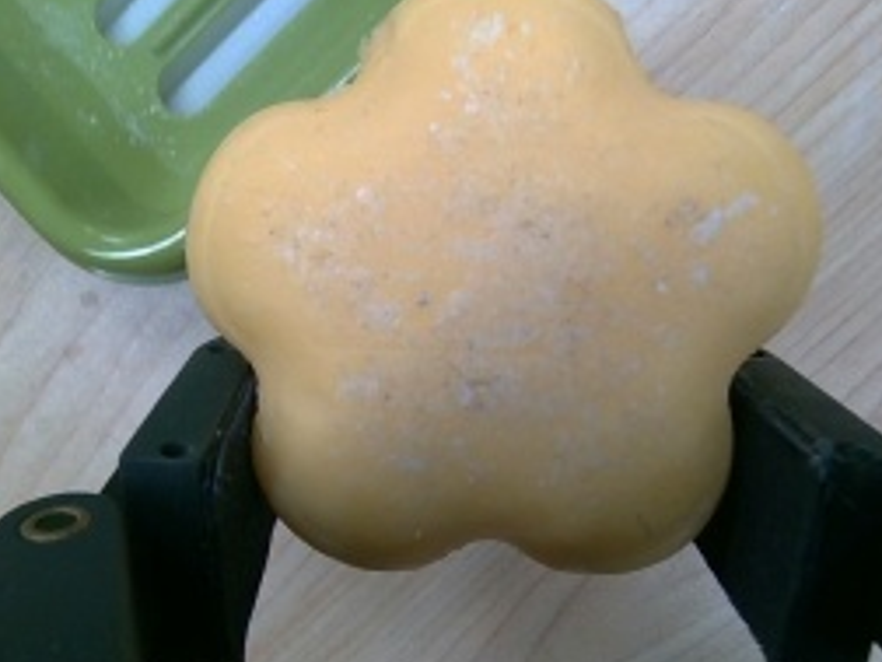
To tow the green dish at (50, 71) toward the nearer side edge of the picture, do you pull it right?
No.
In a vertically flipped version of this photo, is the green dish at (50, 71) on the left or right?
Left.
